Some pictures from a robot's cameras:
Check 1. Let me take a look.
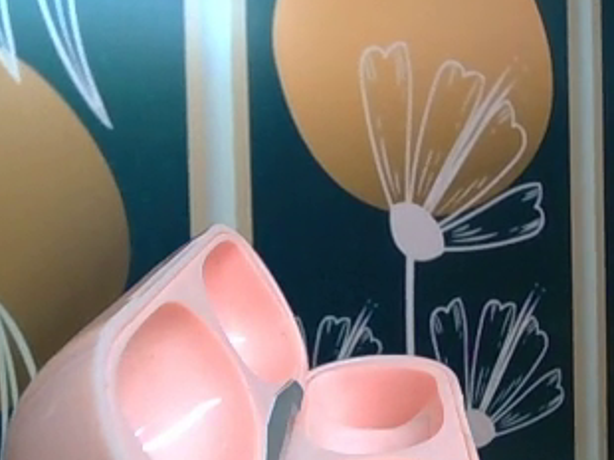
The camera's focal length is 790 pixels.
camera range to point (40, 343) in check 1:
477 mm.
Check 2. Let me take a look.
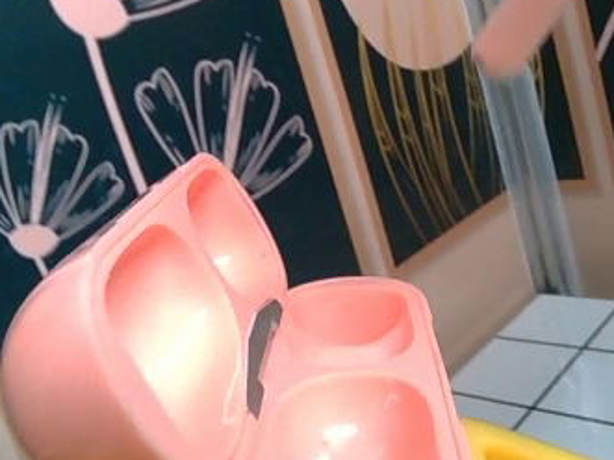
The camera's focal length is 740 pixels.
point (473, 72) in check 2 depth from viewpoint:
788 mm.
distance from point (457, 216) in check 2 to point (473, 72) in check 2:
161 mm.
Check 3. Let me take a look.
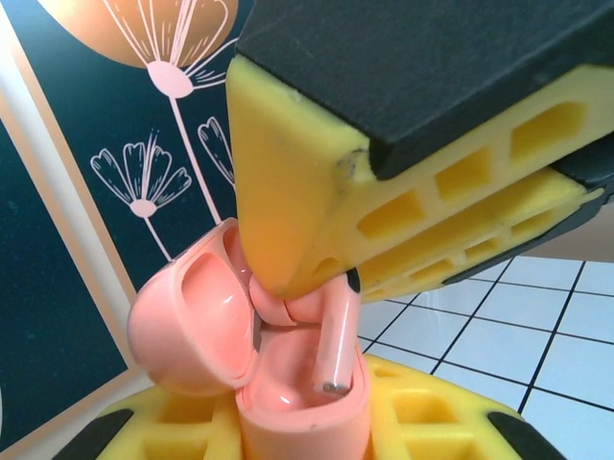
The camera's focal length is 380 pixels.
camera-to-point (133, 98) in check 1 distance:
504 mm.
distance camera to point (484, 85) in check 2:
798 mm.
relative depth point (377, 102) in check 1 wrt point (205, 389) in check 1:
511 mm.
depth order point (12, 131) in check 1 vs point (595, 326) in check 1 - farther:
Point (595, 326) in check 1.
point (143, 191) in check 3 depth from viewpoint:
442 mm.
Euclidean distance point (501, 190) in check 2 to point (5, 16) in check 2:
554 mm.
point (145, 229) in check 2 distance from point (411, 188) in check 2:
657 mm.
